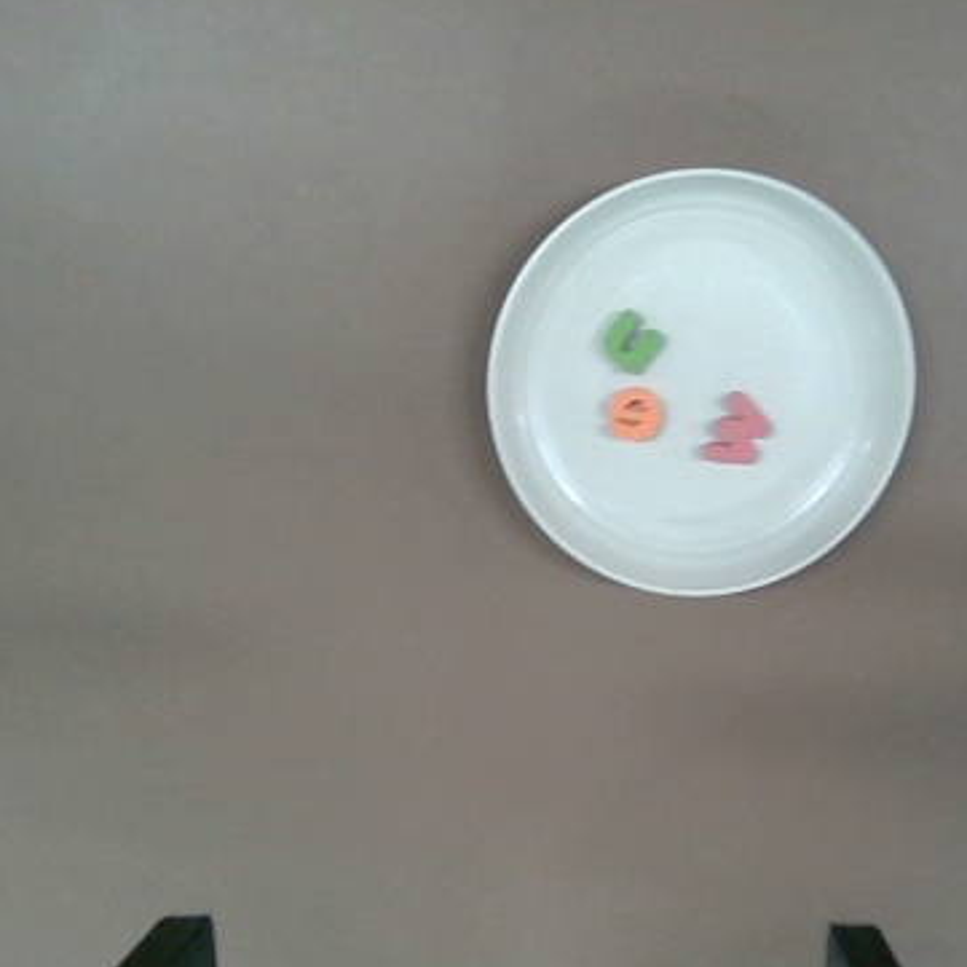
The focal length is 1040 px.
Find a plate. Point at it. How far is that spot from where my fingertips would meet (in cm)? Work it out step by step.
Where the fingertips would meet: at (530, 946), depth: about 16.4 cm
Plate: at (780, 376), depth: about 49.9 cm
Ahead = object depth - fingertip depth = 49.9 - 16.4 = 33.5 cm
Right of the fingertips: about 9.8 cm
Down from the fingertips: about -15.3 cm
Total distance = sqrt(ahead^2 + right^2 + down^2) = sqrt(33.5^2 + 9.8^2 + (-15.3)^2) = 38.1 cm
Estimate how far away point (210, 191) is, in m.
0.48
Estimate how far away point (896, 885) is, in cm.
58.4
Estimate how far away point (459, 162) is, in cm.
47.8
